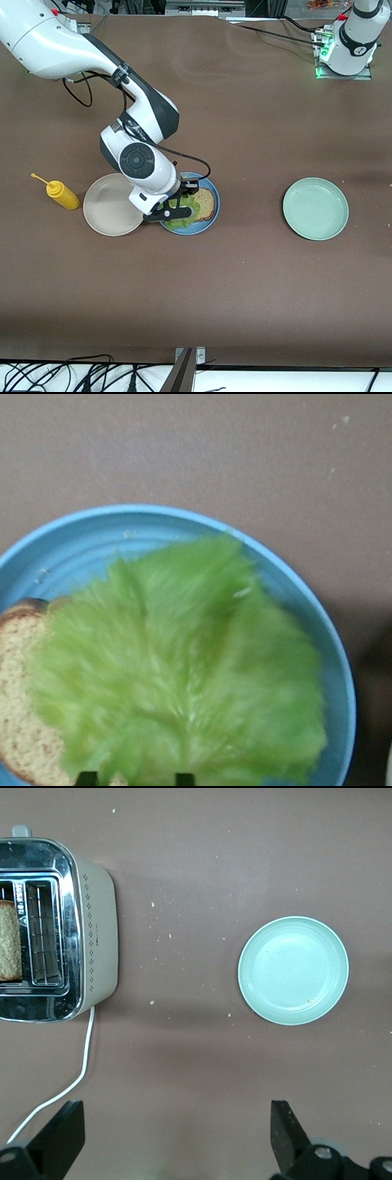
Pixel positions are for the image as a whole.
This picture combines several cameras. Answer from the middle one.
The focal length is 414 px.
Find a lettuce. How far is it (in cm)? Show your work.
Location: (183, 680)
Endpoints: (60, 763), (318, 653)
Size in the image = sqrt((318 - 60)^2 + (763 - 653)^2) = 280 px
Real size: about 11.8 cm
Distance from the camera = focal length * real size / size in the image = 414 * 11.8 / 280 = 17.4 cm
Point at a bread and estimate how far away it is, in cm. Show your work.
Location: (14, 712)
Endpoints: (16, 603), (29, 783)
Size in the image = sqrt((29 - 16)^2 + (783 - 603)^2) = 180 px
Real size: about 10.1 cm
Distance from the camera = focal length * real size / size in the image = 414 * 10.1 / 180 = 23.2 cm
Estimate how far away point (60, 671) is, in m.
0.18
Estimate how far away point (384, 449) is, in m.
0.18
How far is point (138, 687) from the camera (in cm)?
16.4
